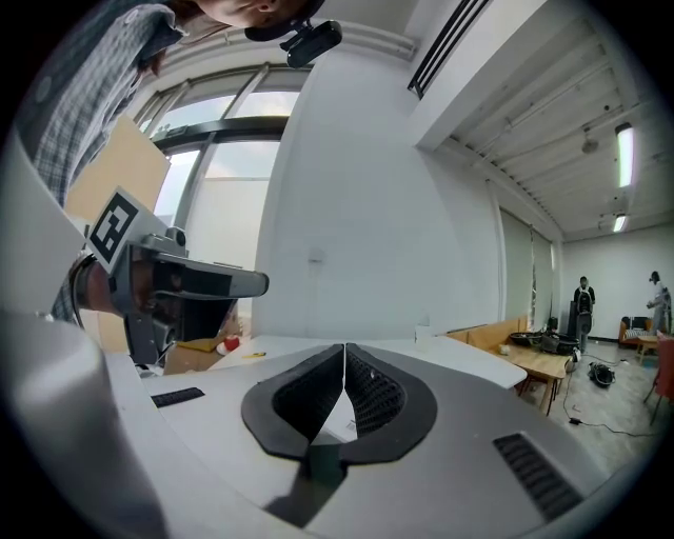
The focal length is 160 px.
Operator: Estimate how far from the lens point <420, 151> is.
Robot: Approx. 120.1 centimeters.
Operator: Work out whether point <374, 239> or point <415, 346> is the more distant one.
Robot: Point <374, 239>.
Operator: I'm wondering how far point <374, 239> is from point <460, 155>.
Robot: Approx. 139.6 centimeters.
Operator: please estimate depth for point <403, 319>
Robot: Approx. 104.9 centimeters.
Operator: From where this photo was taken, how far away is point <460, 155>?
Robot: Approx. 119.1 centimeters.
